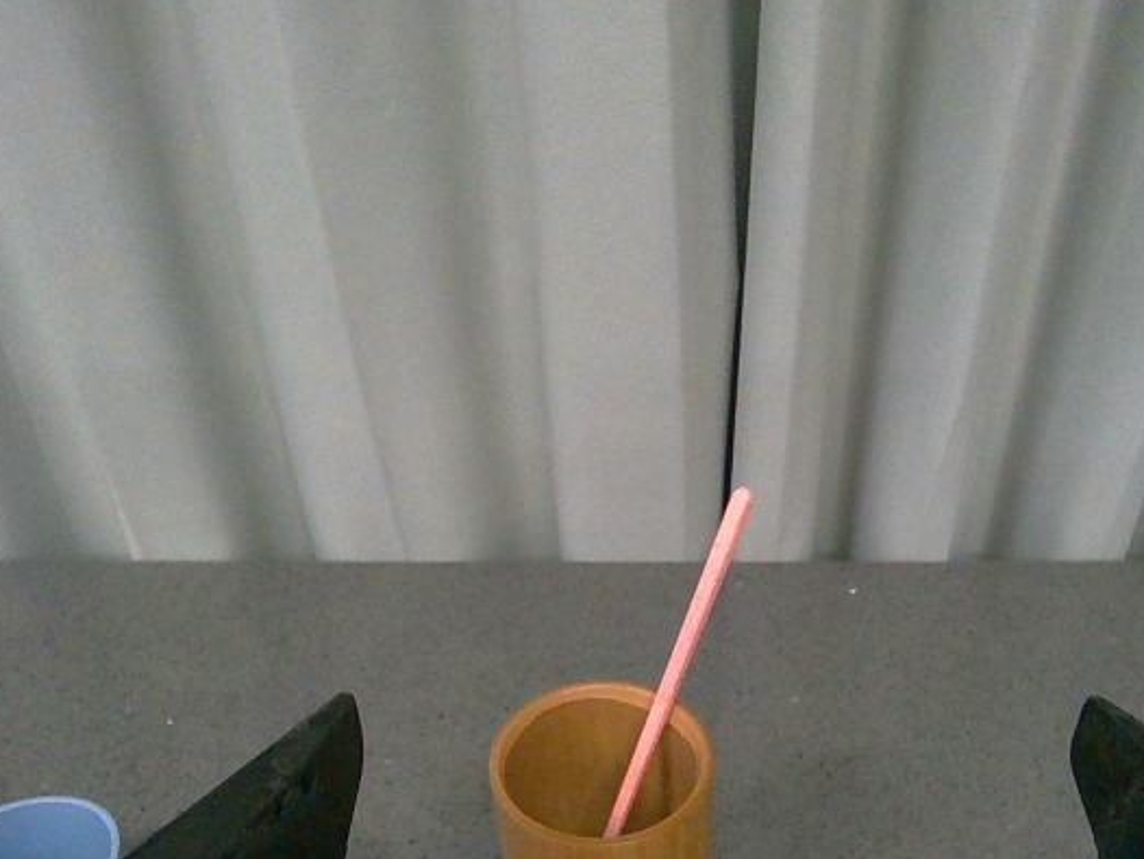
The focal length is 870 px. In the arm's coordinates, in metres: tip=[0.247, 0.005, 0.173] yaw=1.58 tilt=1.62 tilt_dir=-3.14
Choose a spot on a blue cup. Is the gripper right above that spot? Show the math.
Blue cup: at (22, 857)
Spot straight below the gripper: below the picture
Gap right in the picture ≈ -0.240 m
Gap up in the picture ≈ 0.149 m
Picture right, in the arm's axes = (cos(yaw), sin(yaw)) = (cos(1.58), sin(1.58)) = (-0.009, 1.000)
Picture up, in the arm's axes = (-sin(yaw), cos(yaw)) = (-1.000, -0.009)
Move = gap right × picture right + gap up × picture up = -0.240 × (-0.009, 1.000) + 0.149 × (-1.000, -0.009) = (-0.147, -0.241) m
Target = tip + move = (0.247, 0.005) + (-0.147, -0.241) = (0.100, -0.236) m
Distance to move = √((-0.147)² + (-0.241)²) = 0.282 m
Lined up (within 0.02 m)? 0.282 ≥ 0.02, so no
